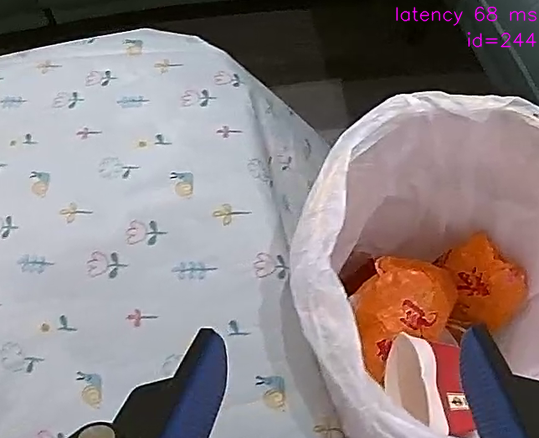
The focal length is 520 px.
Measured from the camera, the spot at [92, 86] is 36.1cm away.
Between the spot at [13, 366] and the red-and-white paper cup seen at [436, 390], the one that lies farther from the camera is the red-and-white paper cup seen at [436, 390].
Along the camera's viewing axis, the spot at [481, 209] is 41.8cm out.
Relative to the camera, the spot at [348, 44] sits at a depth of 103.0cm.
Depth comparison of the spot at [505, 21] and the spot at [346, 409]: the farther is the spot at [505, 21].
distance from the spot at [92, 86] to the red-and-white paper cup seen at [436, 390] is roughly 33.4cm
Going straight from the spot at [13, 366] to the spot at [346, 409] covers 18.5cm.
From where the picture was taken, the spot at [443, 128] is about 34.4cm away.
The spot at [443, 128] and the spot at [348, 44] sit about 75.1cm from each other.
